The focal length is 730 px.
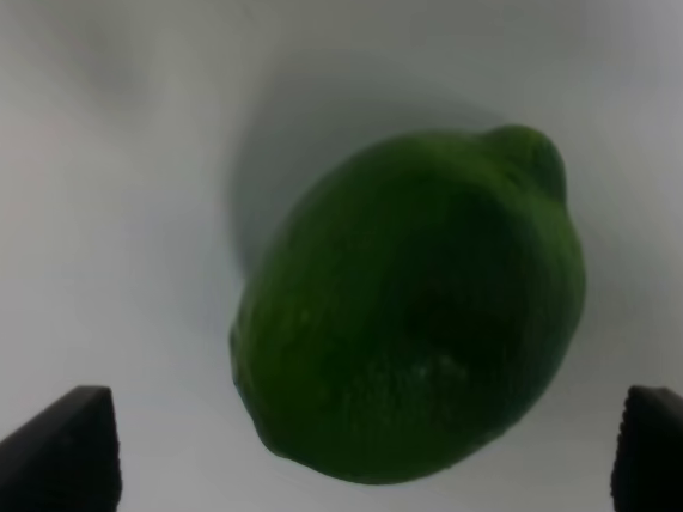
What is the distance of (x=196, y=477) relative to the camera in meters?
0.241

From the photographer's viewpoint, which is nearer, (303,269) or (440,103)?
(303,269)

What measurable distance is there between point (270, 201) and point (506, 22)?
0.075m

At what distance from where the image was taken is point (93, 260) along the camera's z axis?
217 mm

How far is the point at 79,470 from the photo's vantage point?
3.50 inches

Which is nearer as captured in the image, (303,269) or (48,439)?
(48,439)

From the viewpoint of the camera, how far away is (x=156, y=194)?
0.204 metres

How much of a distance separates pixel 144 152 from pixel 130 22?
0.034 m

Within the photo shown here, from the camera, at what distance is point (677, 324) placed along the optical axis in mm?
185

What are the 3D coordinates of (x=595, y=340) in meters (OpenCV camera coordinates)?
(0.067, 0.022, 0.191)

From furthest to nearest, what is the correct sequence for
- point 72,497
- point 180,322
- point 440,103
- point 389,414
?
point 180,322
point 440,103
point 389,414
point 72,497

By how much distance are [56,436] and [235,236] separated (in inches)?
4.35

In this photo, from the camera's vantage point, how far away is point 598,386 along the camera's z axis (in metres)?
0.196

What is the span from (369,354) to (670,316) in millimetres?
97

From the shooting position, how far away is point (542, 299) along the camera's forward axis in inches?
5.36

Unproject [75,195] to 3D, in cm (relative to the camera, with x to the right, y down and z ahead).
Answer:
(-7.5, -1.7, 21.0)

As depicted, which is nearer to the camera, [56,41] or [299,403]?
[299,403]

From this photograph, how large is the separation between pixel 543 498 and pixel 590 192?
9.4 cm

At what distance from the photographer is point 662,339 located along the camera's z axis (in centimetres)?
18.7

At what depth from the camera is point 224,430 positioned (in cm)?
23.1

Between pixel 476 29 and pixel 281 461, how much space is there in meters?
0.141

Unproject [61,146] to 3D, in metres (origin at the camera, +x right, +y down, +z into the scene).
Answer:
(-0.077, -0.030, 0.205)

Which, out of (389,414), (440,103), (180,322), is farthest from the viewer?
(180,322)
